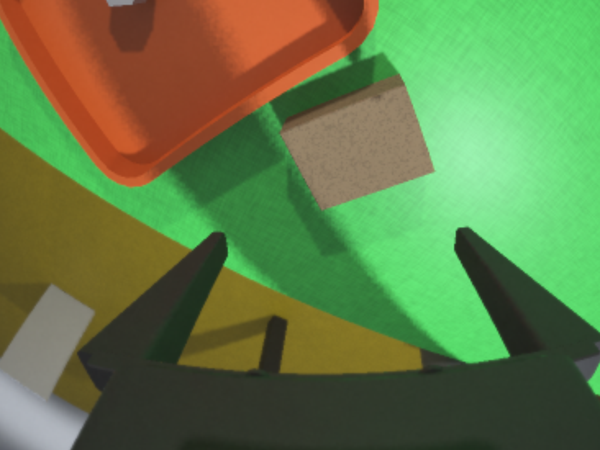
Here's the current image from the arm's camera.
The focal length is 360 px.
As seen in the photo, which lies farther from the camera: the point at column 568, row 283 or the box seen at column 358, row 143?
point at column 568, row 283
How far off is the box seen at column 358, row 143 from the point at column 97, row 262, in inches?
66.6
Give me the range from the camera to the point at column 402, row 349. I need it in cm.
163.2
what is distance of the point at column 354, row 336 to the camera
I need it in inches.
62.8
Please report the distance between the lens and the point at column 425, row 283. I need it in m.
0.311
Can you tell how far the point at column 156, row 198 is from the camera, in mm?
291
